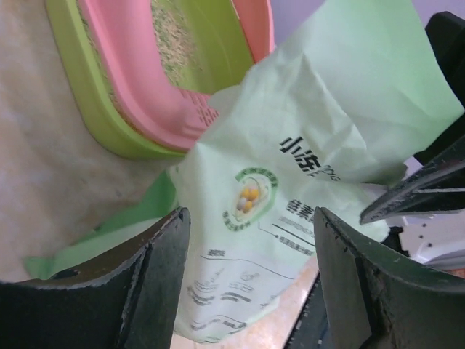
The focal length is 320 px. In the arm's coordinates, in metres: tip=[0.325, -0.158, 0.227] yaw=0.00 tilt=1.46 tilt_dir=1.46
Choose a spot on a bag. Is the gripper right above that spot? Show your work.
Bag: at (345, 102)
Where the gripper would land: (84, 284)
Offset right in the image ≈ 0.027 m
Offset up in the image ≈ 0.061 m
Image right, in the arm's axes = (cos(yaw), sin(yaw)) = (cos(0.00), sin(0.00)) = (1.000, 0.000)
Image up, in the arm's axes = (-sin(yaw), cos(yaw)) = (0.000, 1.000)
Move = offset right × image right + offset up × image up = 0.027 × (1.000, 0.000) + 0.061 × (0.000, 1.000) = (0.027, 0.061) m
New position = tip + move = (0.325, -0.158) + (0.027, 0.061) = (0.352, -0.097) m
Length of the move = √(0.027² + 0.061²) = 0.067 m
Lined up (within 0.02 m)? 0.067 ≥ 0.02, so no
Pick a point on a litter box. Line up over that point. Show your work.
Litter box: at (108, 119)
Where the gripper would land: (84, 284)
Offset right in the image ≈ -0.041 m, ignoring height (the point only appears right of the landing spot because of the viewpoint)
Offset up in the image ≈ 0.122 m
Image right, in the arm's axes = (cos(yaw), sin(yaw)) = (cos(0.00), sin(0.00)) = (1.000, 0.000)
Image up, in the arm's axes = (-sin(yaw), cos(yaw)) = (0.000, 1.000)
Move = offset right × image right + offset up × image up = -0.041 × (1.000, 0.000) + 0.122 × (0.000, 1.000) = (-0.041, 0.122) m
New position = tip + move = (0.325, -0.158) + (-0.041, 0.122) = (0.284, -0.036) m
Length of the move = √((-0.041)² + 0.122²) = 0.129 m
Lined up before the move (within 0.02 m)? 0.129 ≥ 0.02, so no
